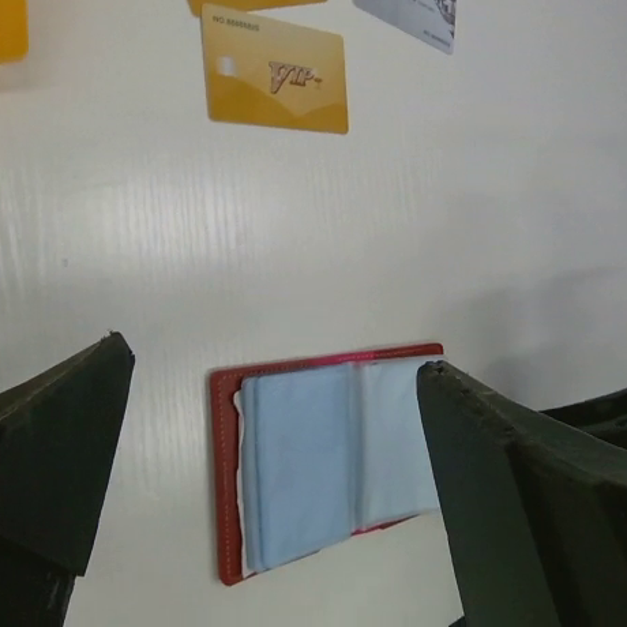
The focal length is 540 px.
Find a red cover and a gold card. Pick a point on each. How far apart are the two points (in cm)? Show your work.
Red cover: pixel (225, 382), depth ≈ 25.4 cm
Gold card: pixel (273, 71), depth ≈ 26.8 cm
Difference in the image plane ≈ 15.6 cm
Depth difference = 26.8 - 25.4 = 1.4 cm
Distance = √(difference in the image plane² + depth difference²) = √(15.6² + 1.4²) = 15.7 cm
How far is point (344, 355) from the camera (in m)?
0.297
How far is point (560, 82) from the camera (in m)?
0.417
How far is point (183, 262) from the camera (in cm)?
24.3
